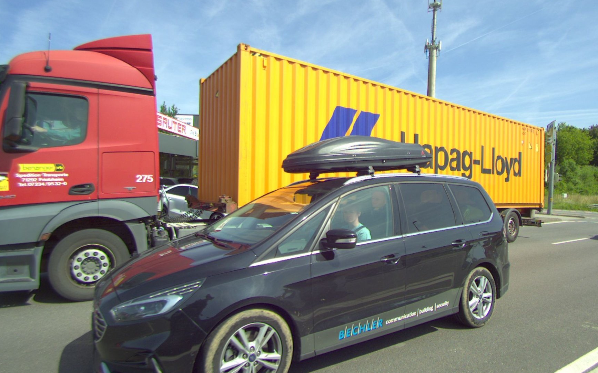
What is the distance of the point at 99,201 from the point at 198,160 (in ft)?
5.03

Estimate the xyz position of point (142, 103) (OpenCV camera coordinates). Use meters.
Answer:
(-2.40, -1.23, 5.31)

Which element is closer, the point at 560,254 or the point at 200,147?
the point at 200,147

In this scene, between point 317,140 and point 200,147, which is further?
point 317,140

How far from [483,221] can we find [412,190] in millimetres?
1061

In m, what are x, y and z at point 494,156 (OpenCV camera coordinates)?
(6.26, -0.94, 10.70)

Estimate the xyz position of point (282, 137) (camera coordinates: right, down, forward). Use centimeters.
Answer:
(-30, -90, 646)

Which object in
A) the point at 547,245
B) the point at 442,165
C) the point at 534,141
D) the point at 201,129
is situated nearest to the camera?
the point at 442,165

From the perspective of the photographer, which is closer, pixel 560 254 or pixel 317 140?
pixel 317 140

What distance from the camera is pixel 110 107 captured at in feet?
22.5

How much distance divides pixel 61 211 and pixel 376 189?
4.27 m

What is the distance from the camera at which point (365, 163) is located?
147 inches

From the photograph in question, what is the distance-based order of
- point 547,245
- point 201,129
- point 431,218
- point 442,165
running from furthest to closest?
point 547,245 → point 201,129 → point 442,165 → point 431,218

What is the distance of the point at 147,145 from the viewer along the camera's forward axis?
529cm

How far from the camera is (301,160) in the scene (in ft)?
22.0

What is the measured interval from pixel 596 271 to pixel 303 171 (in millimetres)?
6089

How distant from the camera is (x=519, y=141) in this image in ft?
38.4

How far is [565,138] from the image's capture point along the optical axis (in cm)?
6834

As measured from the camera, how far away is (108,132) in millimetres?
5044

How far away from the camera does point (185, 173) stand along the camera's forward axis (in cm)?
558

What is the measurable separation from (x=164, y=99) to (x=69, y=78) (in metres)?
1.26

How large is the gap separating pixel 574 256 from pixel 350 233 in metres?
7.30

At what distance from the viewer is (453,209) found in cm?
429
